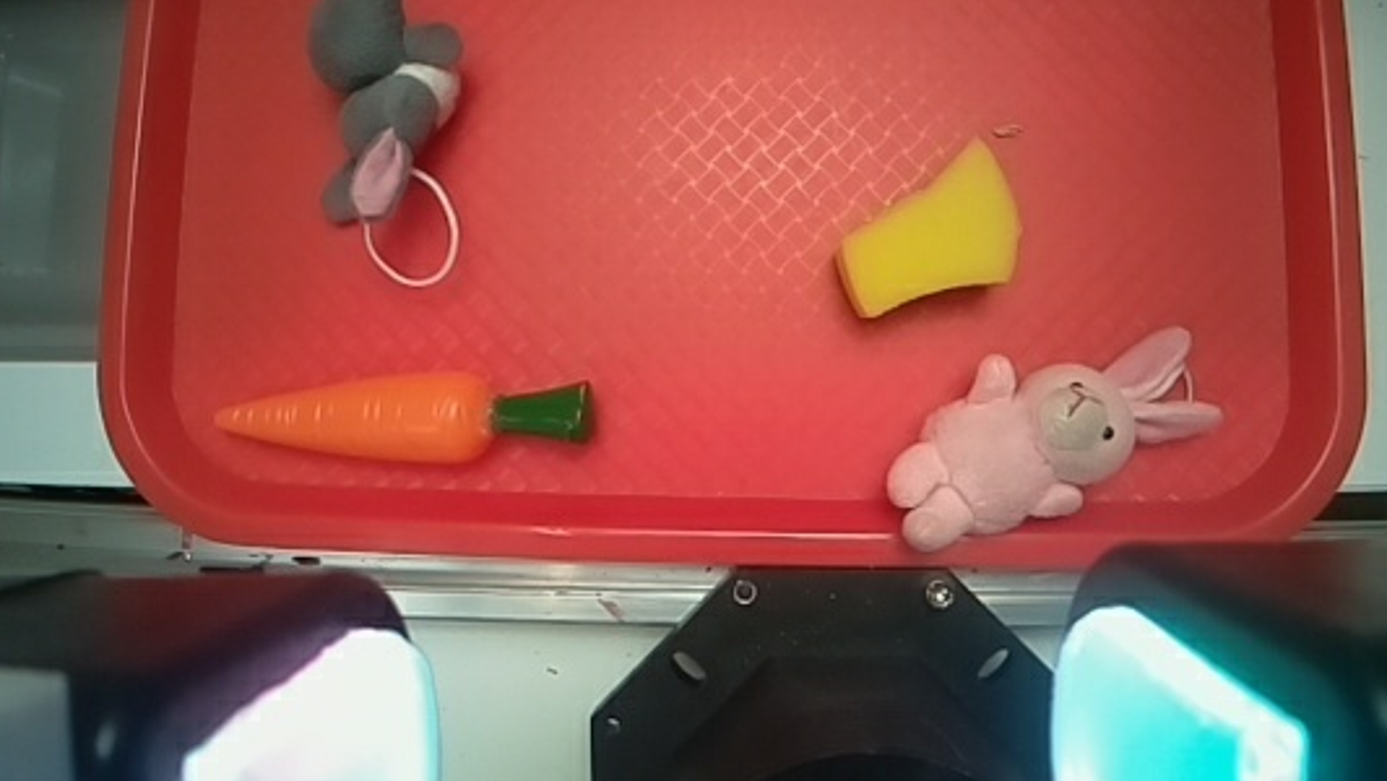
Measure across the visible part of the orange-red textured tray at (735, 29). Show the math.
Physical size ≈ 40.5 cm
Opposite edges: (121, 124), (1346, 124)
Size in pixels = 1346 − 121 = 1225 px
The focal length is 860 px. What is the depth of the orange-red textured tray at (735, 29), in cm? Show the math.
Distance = focal length × physical size / size in pixels = 860 × 40.5 / 1225 = 28.4 cm
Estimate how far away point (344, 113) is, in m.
0.258
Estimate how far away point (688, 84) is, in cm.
28.6
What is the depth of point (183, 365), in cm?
28.3
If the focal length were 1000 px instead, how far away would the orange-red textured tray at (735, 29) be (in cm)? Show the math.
Distance = focal length × physical size / size in pixels = 1000 × 40.5 / 1225 = 33.1 cm
